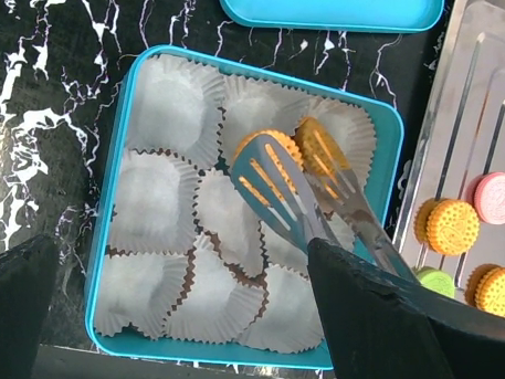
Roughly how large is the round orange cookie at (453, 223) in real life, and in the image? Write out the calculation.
Physical size ≈ 4.6 cm
Endpoints: (453, 200), (453, 254)
Apparent size = 254 - 200 = 54 px
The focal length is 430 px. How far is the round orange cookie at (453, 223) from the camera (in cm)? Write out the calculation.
Distance = focal length · physical size / apparent size = 430 · 4.6 / 54 = 36.6 cm
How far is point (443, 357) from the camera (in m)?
0.074
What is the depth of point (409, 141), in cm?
35.2
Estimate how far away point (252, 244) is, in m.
0.299
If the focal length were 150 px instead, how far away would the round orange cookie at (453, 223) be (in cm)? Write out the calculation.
Distance = focal length · physical size / apparent size = 150 · 4.6 / 54 = 12.8 cm
